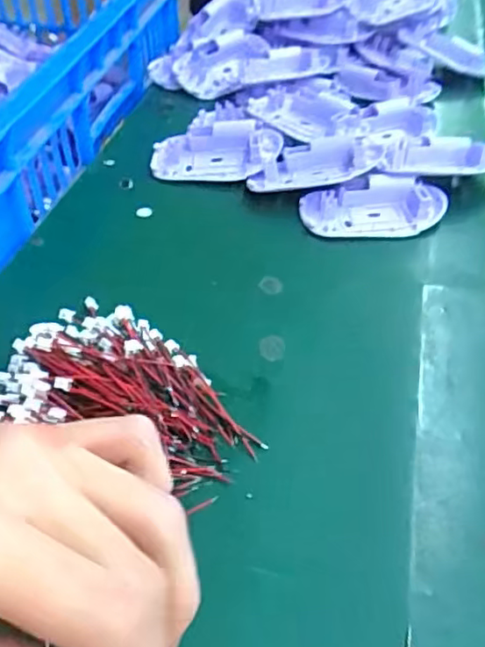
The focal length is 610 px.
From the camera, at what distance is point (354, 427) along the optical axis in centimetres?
29.3

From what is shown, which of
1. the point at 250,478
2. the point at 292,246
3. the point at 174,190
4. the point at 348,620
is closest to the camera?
the point at 348,620

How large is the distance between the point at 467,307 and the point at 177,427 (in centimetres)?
18.2

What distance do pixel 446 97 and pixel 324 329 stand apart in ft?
1.048

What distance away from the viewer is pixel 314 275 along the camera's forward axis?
14.64 inches

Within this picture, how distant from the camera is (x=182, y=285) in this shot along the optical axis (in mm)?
375

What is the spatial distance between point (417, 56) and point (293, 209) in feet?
0.719

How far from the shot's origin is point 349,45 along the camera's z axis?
0.564 m

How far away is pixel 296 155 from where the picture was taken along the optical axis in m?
0.441

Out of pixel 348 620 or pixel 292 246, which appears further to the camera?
pixel 292 246

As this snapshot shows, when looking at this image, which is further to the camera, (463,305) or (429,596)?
(463,305)

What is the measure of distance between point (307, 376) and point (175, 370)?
0.068 m

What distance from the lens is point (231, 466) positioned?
272mm

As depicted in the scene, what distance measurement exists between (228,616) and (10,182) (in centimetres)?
28.6

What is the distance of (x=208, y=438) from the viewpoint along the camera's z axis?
27.7 cm

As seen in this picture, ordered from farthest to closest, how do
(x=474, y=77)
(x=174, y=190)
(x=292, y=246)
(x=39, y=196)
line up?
(x=474, y=77)
(x=39, y=196)
(x=174, y=190)
(x=292, y=246)

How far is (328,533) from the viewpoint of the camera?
251 millimetres

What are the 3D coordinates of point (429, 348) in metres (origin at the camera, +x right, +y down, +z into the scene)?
(0.100, 0.014, 0.325)

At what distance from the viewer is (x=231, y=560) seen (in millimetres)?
241

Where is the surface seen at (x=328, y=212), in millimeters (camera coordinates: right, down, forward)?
(57, -73, 406)

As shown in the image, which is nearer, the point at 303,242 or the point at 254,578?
the point at 254,578

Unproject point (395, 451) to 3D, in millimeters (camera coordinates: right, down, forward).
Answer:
(71, 60, 281)

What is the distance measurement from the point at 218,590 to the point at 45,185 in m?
0.369
